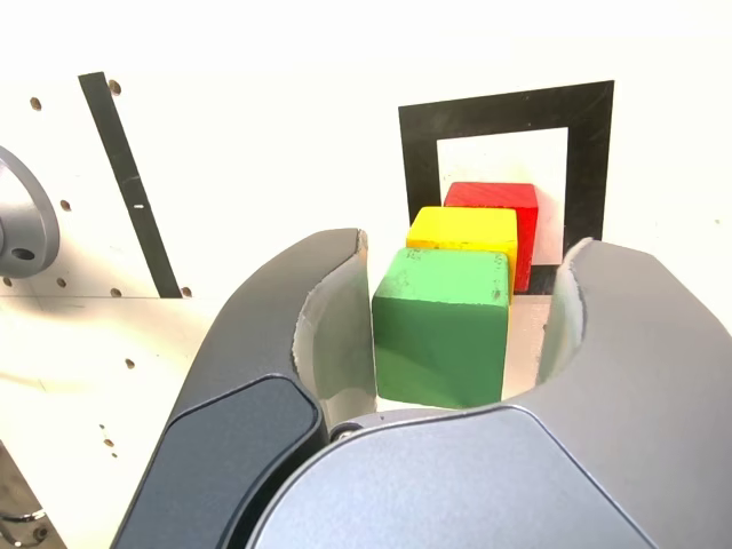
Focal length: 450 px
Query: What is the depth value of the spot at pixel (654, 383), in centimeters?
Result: 6.3 cm or so.
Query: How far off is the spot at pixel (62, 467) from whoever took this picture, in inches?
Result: 18.5 in from the camera.
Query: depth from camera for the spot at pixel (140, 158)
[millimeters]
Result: Estimated at 277 mm.
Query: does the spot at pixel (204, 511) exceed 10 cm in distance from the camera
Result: No.
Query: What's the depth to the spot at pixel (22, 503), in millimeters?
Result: Estimated at 2120 mm.
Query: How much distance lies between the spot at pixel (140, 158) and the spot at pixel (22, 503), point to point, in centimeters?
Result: Around 264.2 cm, point to point.
